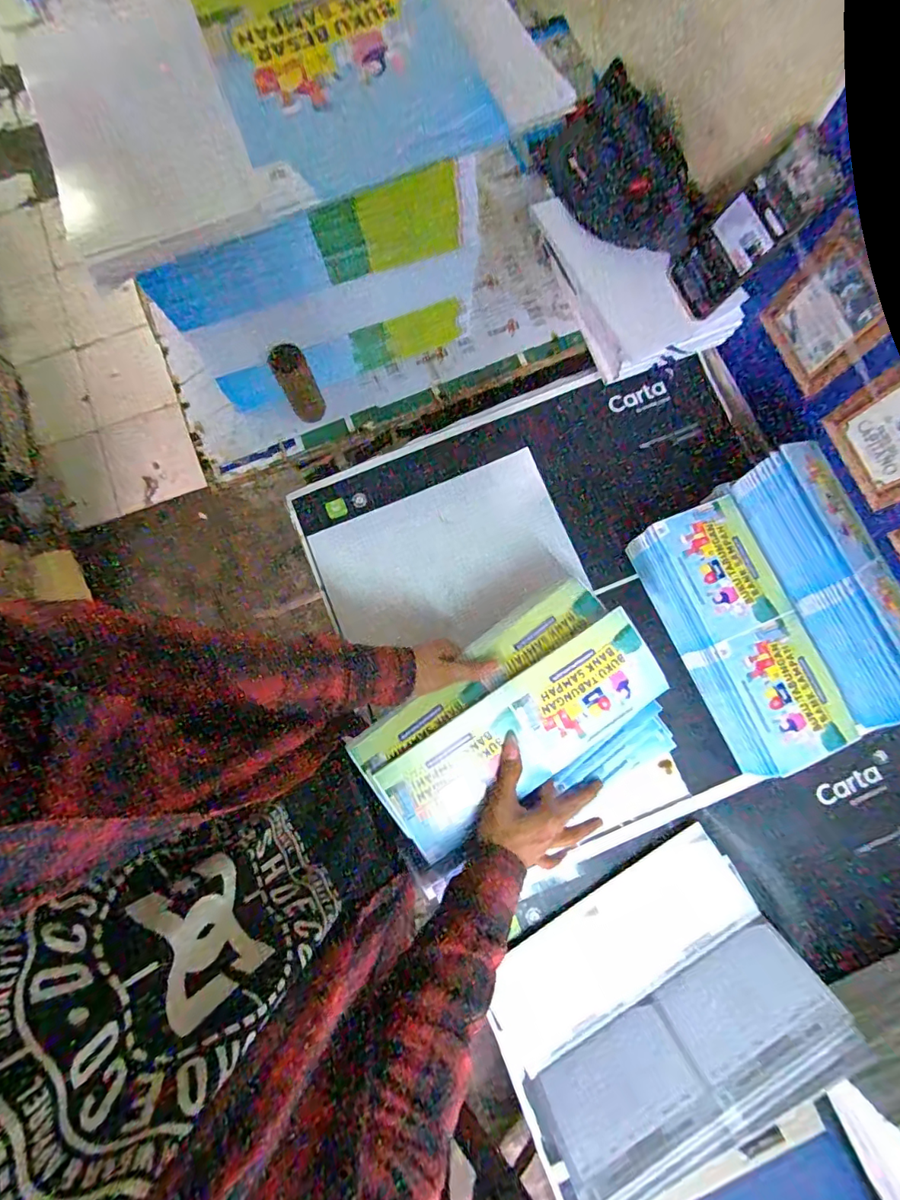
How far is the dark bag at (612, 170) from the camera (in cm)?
63.1
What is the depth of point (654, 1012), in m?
0.517
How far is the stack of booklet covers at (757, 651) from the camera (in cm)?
61.0
